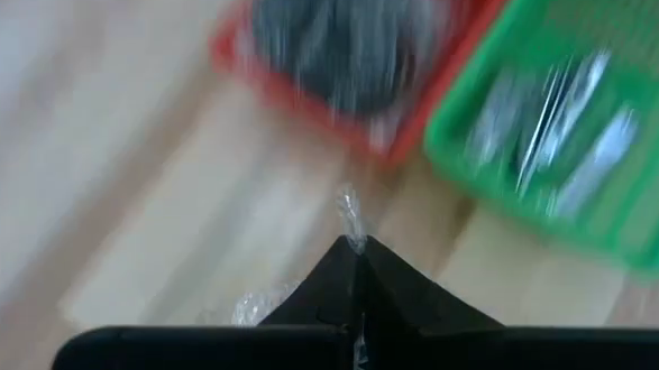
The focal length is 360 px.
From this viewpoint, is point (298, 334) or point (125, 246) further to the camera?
point (125, 246)

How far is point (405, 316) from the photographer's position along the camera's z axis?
2.44 inches

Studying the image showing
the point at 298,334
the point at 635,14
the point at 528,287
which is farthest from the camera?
the point at 635,14

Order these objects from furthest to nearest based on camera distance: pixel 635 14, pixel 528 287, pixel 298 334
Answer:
pixel 635 14 > pixel 528 287 > pixel 298 334

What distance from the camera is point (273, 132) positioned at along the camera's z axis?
0.225 metres

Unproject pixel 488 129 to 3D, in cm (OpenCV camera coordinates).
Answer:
(9.3, -3.2, 21.2)

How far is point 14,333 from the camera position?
20.4 cm

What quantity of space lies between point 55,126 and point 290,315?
0.813 ft

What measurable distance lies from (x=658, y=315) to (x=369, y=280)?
0.209 m

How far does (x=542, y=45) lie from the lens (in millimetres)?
230

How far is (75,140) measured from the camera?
0.228 m

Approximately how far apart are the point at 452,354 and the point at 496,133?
19.3cm

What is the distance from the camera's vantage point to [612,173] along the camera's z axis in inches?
8.06

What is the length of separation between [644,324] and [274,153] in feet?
0.746

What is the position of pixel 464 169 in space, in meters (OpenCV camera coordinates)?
(0.072, -0.008, 0.195)

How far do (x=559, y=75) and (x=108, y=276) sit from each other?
295mm

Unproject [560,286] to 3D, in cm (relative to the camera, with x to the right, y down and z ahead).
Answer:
(12.9, 5.7, 20.1)

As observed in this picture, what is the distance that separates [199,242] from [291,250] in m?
0.055

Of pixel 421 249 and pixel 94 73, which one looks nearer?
pixel 421 249

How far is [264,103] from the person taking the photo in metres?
0.229

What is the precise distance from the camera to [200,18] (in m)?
0.244

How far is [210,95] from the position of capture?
0.232 meters

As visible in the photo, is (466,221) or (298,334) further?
(466,221)
